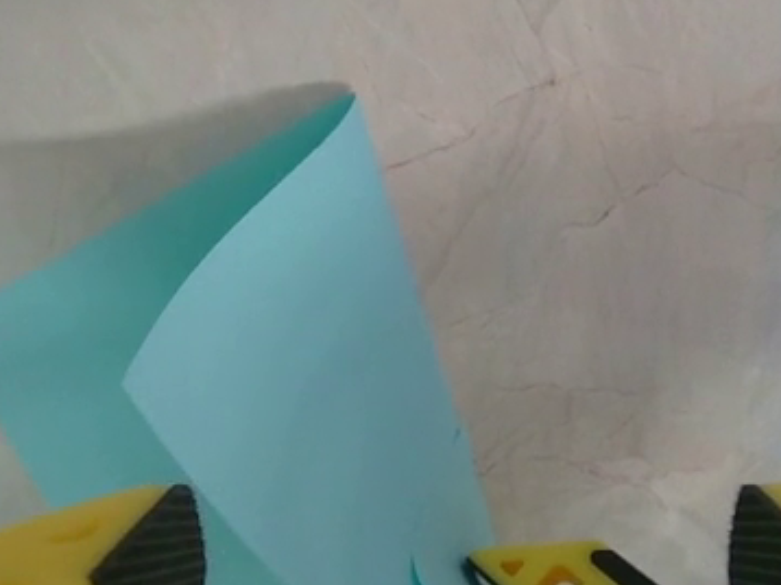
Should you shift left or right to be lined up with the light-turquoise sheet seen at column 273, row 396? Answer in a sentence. With the gripper as reference, the light-turquoise sheet seen at column 273, row 396 sits to the left.
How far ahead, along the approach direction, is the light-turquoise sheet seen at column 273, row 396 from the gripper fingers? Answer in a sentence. Only counting the approach direction, the light-turquoise sheet seen at column 273, row 396 is forward of the fingertip plane by 8.2 cm.
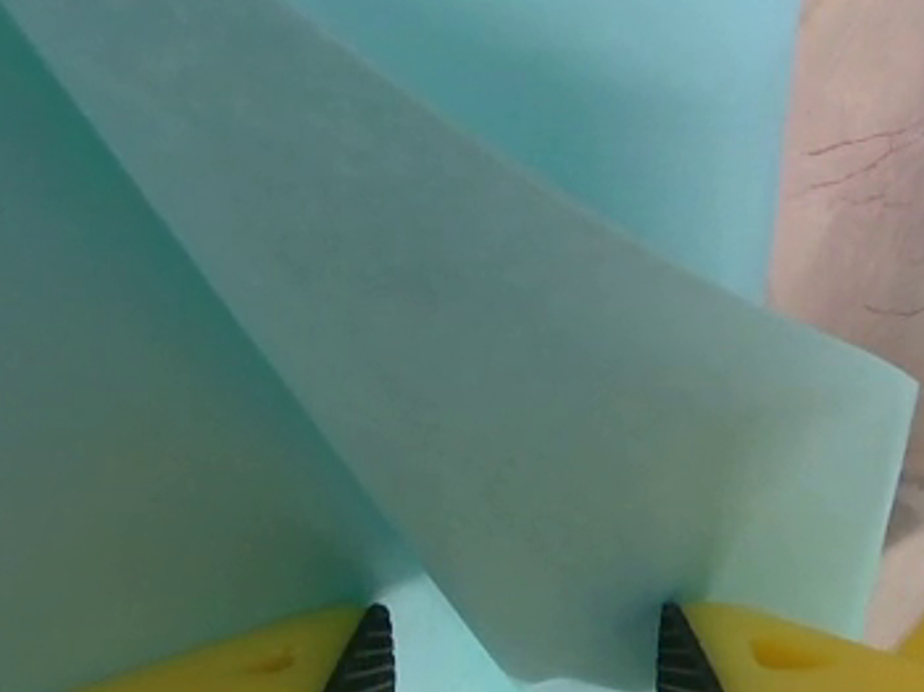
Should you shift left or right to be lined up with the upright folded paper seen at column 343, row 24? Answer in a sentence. With the gripper as reference, the upright folded paper seen at column 343, row 24 sits to the left.
